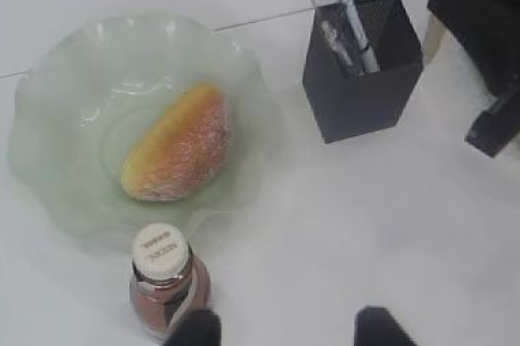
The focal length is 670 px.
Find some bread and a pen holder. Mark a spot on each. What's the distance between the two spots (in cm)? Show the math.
Bread: at (181, 151), depth ≈ 53.3 cm
Pen holder: at (350, 106), depth ≈ 55.6 cm
Offset across the image ≈ 14.2 cm
Depth offset = 55.6 - 53.3 = 2.3 cm
Total distance = √(offset across the image² + depth offset²) = √(14.2² + 2.3²) = 14.4 cm
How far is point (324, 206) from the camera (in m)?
0.585
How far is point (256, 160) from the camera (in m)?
0.557
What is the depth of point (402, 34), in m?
0.555
